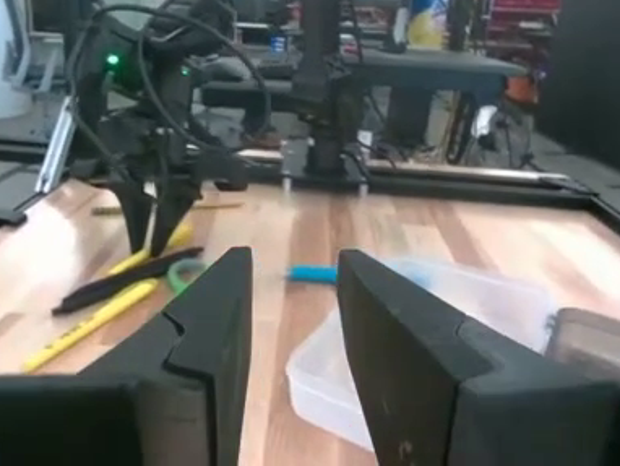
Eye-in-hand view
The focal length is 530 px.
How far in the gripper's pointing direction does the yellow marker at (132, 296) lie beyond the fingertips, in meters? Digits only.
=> 0.280
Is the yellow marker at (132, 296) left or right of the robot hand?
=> left
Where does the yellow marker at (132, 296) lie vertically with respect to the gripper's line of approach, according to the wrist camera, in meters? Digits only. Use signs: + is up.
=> -0.191
